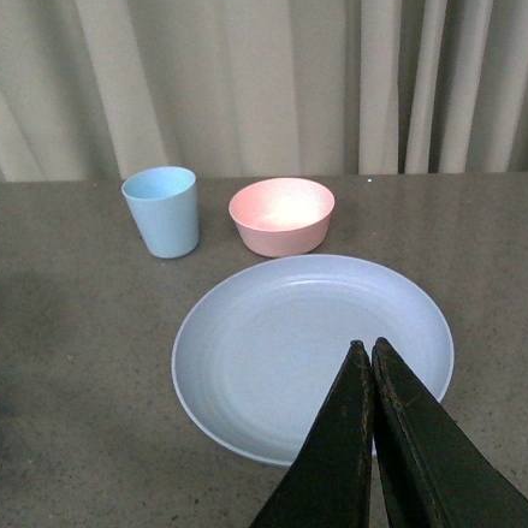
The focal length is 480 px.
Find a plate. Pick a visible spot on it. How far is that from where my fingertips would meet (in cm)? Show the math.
Where the fingertips would meet: at (367, 352), depth ≈ 10.0 cm
Plate: at (261, 346), depth ≈ 41.3 cm
Forward = object depth − fingertip depth = 41.3 − 10.0 = 31.3 cm
Right of the fingertips ≈ -6.7 cm
Down from the fingertips ≈ 6.6 cm
Distance = √(forward² + right² + down²) = √(31.3² + (-6.7)² + 6.6²) = 32.7 cm
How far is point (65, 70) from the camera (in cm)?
64.0
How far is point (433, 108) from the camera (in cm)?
65.3
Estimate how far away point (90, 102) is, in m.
0.670
